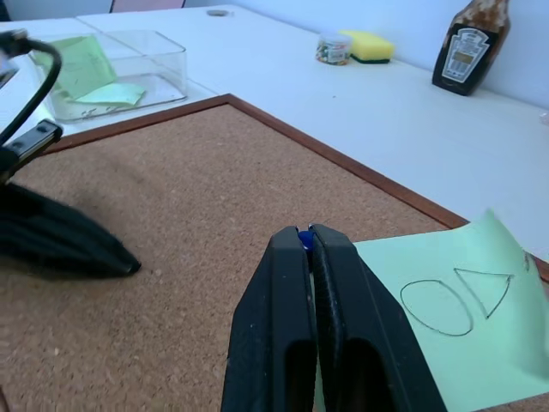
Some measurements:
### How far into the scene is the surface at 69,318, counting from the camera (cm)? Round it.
roughly 16 cm

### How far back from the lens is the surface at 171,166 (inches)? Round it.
roughly 11 in

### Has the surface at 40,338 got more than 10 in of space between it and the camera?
no

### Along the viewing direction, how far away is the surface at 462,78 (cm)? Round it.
roughly 52 cm

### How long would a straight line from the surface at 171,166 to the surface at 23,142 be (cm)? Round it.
roughly 11 cm

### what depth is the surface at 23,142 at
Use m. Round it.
roughly 0.17 m

